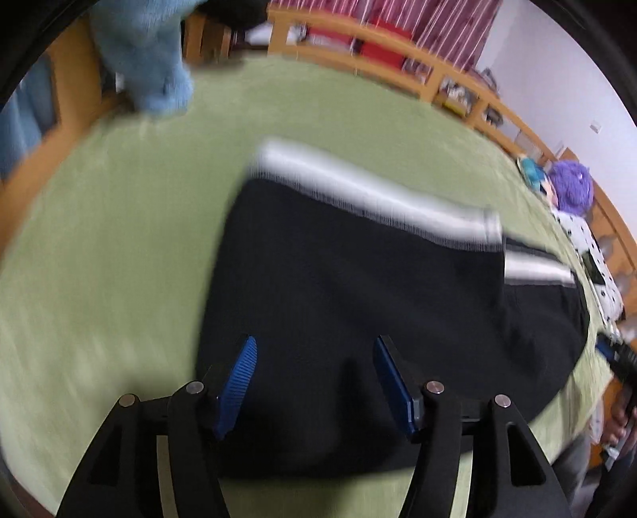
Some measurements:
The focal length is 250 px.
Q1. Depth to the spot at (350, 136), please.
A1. 36.1 cm

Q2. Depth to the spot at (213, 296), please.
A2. 15.1 cm

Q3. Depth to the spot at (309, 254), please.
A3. 17.8 cm

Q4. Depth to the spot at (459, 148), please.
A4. 56.6 cm

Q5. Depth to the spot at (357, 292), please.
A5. 17.2 cm

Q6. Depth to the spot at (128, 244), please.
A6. 15.9 cm

